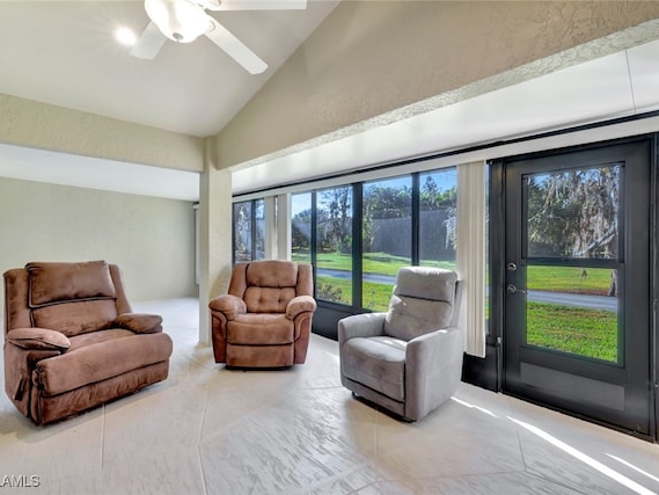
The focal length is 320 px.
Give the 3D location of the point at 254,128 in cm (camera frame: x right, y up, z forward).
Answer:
(-74, 117, 317)

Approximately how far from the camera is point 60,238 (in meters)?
5.65

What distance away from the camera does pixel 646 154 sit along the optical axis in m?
2.13

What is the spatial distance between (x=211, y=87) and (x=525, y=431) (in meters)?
3.68

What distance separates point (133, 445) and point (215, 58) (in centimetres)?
280

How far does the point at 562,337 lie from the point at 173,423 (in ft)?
9.62

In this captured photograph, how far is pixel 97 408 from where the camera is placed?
237 centimetres

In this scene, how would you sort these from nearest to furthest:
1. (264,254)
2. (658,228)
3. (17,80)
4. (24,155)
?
(658,228) < (17,80) < (24,155) < (264,254)

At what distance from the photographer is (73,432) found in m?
2.07

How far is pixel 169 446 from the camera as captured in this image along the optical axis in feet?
6.37

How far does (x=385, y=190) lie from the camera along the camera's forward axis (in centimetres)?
379

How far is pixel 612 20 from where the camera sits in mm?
1215

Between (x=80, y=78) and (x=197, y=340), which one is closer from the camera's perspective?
(x=80, y=78)

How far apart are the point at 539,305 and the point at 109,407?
11.2 feet

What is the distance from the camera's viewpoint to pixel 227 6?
1.56m

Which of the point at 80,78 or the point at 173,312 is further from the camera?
the point at 173,312

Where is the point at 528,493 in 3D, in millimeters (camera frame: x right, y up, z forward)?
(993, -1223, 1609)

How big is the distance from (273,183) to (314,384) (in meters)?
3.21

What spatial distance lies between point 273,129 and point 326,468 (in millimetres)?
2592

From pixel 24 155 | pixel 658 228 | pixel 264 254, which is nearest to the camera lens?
pixel 658 228

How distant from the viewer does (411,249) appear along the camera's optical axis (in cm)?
348

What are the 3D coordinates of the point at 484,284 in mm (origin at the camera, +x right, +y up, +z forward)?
(1345, -321, 2798)

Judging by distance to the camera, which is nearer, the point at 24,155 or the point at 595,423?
the point at 595,423
